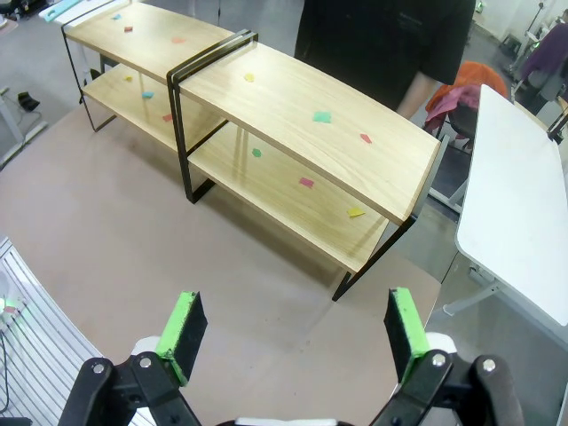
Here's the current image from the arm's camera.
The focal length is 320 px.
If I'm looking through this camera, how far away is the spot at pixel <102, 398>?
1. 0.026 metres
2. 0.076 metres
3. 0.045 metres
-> 2
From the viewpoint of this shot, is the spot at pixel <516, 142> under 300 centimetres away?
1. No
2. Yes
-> 2
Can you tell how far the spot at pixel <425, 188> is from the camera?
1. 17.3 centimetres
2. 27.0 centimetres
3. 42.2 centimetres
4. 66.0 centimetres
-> 3
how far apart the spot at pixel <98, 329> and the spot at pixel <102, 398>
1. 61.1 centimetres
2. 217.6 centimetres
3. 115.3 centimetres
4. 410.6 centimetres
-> 1
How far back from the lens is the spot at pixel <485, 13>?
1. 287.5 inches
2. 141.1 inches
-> 2
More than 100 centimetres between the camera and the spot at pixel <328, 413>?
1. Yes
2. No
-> 2
